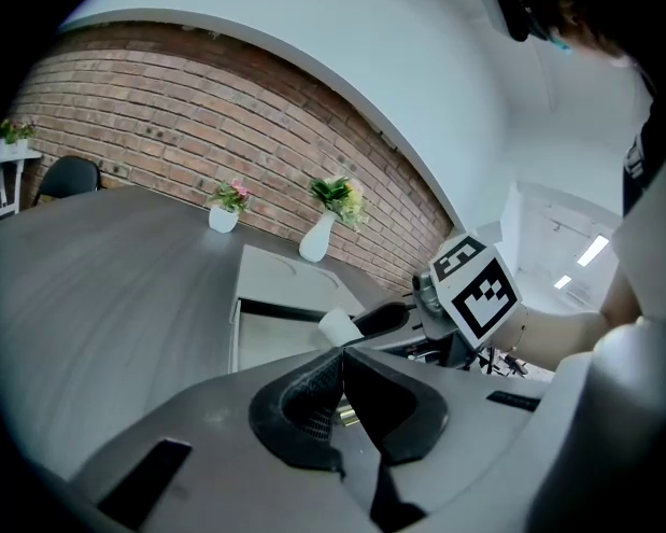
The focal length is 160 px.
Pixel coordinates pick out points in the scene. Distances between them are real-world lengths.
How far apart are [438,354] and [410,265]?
1.139 metres

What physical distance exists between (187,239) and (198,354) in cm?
29.6

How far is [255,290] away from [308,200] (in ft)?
1.892

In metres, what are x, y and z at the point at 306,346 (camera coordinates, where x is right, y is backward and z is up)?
(-0.038, -0.213, -0.112)

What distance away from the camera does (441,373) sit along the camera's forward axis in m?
0.060

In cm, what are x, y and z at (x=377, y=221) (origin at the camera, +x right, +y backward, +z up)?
(24.6, -87.3, 25.5)

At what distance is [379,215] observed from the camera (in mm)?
861

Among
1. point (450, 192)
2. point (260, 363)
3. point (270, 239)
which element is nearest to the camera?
point (260, 363)

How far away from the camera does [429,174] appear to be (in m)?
0.738

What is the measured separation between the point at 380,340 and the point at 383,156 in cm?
87.5

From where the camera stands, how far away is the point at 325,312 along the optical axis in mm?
247

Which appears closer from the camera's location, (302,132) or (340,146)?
(302,132)

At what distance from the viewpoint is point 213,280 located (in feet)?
0.789

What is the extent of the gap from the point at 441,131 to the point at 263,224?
103.6 cm

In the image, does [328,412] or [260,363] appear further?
[260,363]

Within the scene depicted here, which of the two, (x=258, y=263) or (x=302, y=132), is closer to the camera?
(x=258, y=263)

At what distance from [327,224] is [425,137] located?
677mm

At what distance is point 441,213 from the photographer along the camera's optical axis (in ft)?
3.510

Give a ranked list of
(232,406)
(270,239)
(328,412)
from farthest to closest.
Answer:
1. (270,239)
2. (328,412)
3. (232,406)

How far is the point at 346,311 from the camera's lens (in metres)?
0.275

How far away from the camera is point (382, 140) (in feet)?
2.198

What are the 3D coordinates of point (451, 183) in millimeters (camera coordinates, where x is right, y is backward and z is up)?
(733, -810, 522)

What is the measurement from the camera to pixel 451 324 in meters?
0.124
